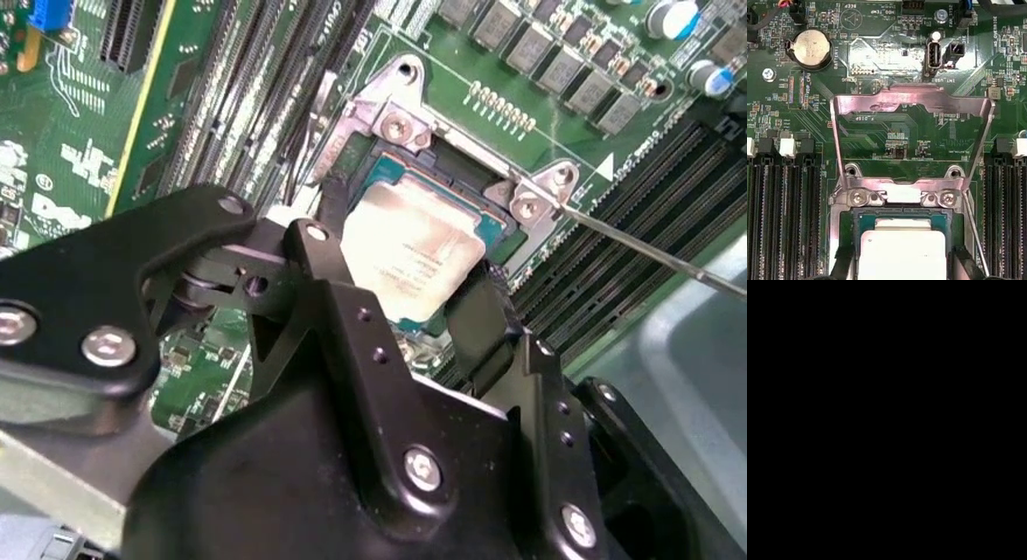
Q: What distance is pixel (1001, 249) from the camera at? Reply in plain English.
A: In this image, the depth of pixel (1001, 249) is roughly 0.16 m.
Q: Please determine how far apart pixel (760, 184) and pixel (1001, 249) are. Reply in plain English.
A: Pixel (760, 184) and pixel (1001, 249) are 0.13 m apart.
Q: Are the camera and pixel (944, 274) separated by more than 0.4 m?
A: Nope.
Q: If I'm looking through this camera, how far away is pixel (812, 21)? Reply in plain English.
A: Pixel (812, 21) lies at roughly 0.17 m from the camera.
